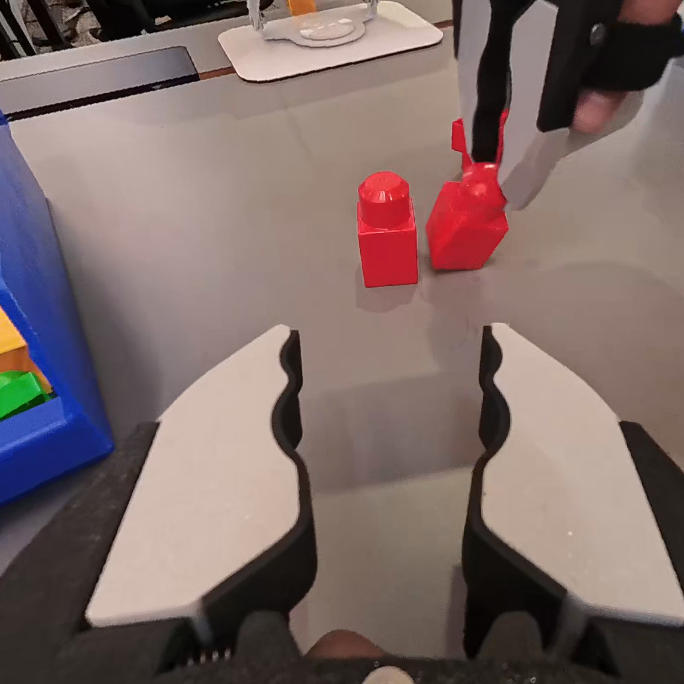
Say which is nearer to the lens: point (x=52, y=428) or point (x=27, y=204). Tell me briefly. That's point (x=52, y=428).
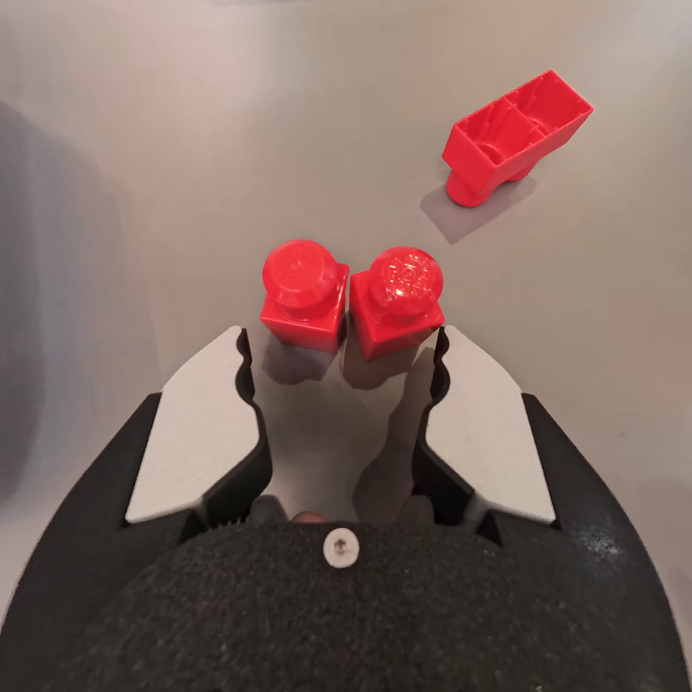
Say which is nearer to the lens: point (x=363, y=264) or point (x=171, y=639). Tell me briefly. That's point (x=171, y=639).
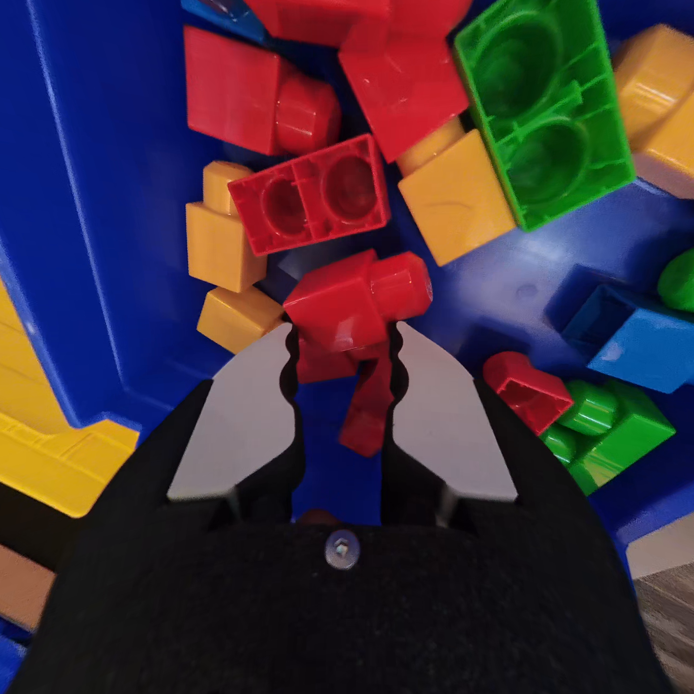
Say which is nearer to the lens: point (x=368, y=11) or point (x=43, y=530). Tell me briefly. That's point (x=368, y=11).
